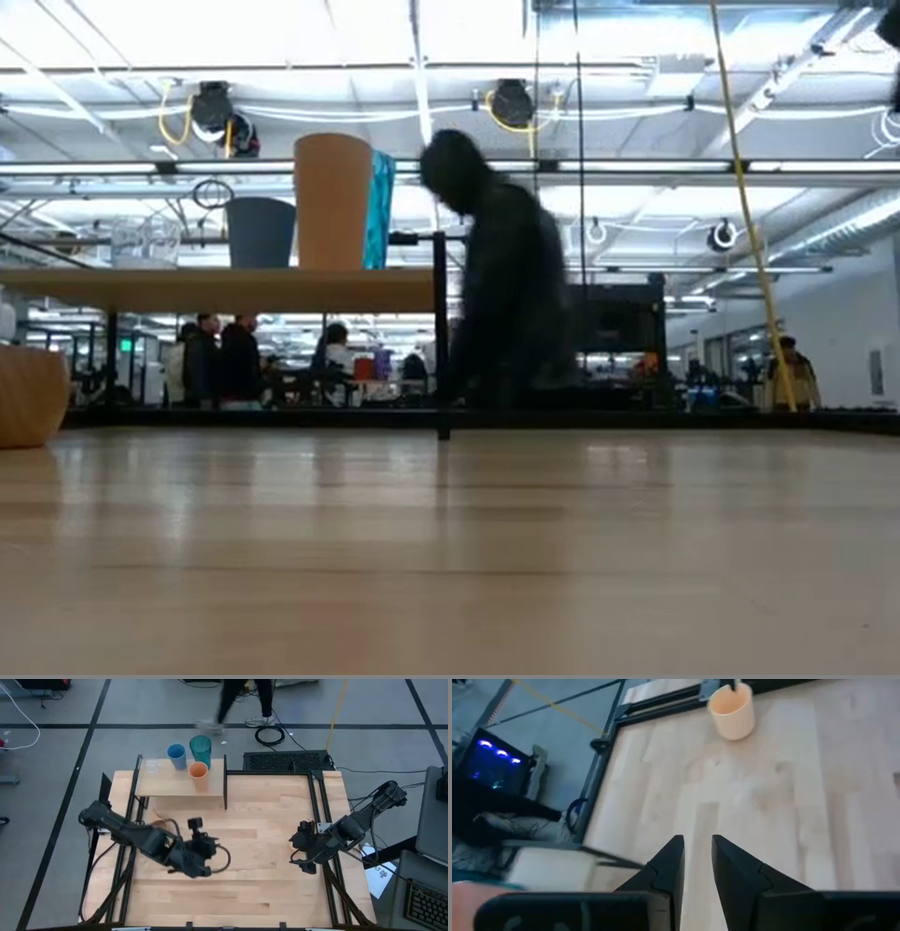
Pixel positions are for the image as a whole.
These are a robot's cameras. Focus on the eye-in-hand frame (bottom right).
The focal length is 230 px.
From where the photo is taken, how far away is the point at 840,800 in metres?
0.375

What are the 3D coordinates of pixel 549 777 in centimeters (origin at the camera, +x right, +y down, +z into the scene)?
(-135.9, -31.3, 238.9)

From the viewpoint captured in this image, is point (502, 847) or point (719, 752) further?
point (502, 847)

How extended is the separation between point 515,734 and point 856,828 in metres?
4.083

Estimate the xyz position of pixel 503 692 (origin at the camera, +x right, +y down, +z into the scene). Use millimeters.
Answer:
(-3243, -2139, 4171)

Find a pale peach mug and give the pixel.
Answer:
[732,710]

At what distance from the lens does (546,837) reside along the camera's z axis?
1976 millimetres

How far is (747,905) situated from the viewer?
6.5cm

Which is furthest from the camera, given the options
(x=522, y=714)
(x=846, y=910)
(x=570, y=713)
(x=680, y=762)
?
(x=522, y=714)

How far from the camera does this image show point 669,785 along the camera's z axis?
54.4 centimetres

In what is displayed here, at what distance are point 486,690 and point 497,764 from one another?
11.395ft

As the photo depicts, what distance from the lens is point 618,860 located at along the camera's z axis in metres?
0.400

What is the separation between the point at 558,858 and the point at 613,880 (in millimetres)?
148

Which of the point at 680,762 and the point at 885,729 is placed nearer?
the point at 885,729

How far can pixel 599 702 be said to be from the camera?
264.2 centimetres

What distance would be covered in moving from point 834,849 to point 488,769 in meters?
2.562

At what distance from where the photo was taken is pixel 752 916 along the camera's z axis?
0.063 meters

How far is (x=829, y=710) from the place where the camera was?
452mm
